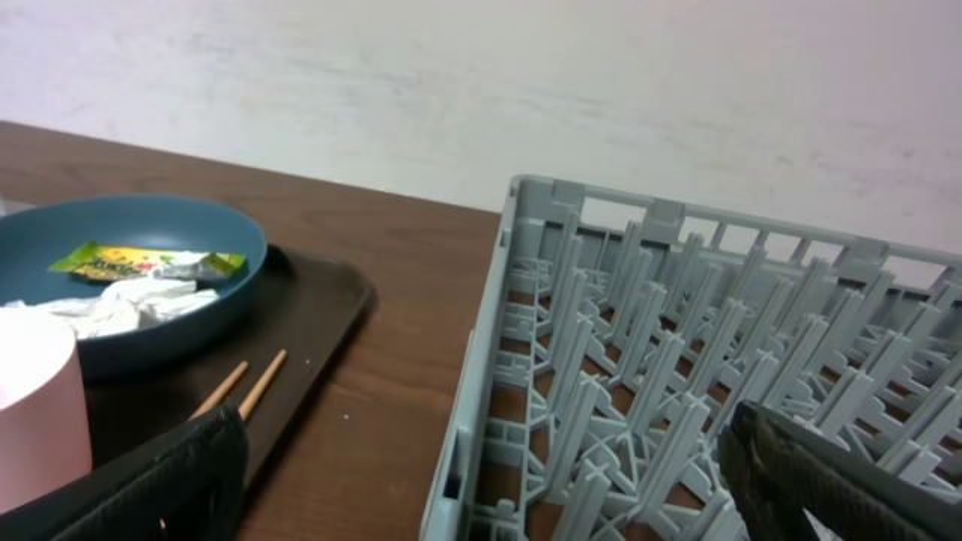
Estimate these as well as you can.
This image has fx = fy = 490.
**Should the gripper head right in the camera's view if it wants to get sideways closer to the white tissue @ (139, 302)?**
no

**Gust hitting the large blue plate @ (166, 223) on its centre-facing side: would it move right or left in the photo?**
left

